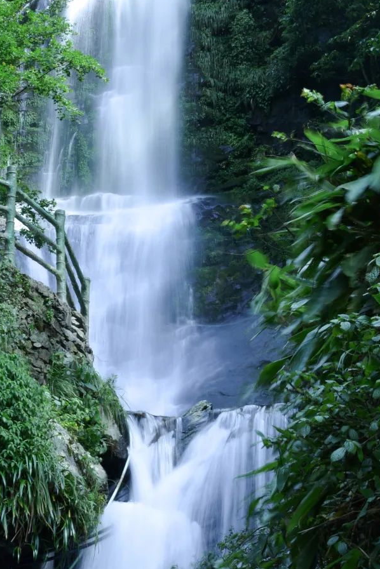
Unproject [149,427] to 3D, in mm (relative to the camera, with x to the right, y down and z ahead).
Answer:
(-518, 1826, 10231)

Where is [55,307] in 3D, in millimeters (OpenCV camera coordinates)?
(-1442, 241, 8514)

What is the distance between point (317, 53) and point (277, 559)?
16.0 m

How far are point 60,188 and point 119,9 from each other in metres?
5.52

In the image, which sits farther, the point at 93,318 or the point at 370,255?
the point at 93,318

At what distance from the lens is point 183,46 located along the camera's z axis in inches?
772

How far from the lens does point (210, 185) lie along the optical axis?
1792 centimetres

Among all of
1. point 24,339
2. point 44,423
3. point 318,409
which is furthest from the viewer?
point 24,339

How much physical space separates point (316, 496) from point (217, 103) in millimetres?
17222

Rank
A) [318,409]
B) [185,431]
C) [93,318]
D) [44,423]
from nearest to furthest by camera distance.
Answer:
[318,409] → [44,423] → [185,431] → [93,318]

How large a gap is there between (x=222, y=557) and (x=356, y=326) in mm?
1127

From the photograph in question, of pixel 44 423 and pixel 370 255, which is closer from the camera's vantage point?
pixel 370 255

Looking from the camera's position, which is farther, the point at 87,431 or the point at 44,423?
the point at 87,431

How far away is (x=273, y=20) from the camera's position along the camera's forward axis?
19.6m

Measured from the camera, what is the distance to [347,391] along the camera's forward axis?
2226 mm

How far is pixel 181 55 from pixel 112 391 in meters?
12.9

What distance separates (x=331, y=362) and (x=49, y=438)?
14.8 feet

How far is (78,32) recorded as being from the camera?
62.5ft

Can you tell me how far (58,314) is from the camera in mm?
8534

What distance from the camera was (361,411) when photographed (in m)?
2.23

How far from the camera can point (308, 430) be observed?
2.40 metres

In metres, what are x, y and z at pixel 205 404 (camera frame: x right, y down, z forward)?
(0.22, 1.72, 11.53)

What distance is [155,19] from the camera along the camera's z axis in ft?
65.6
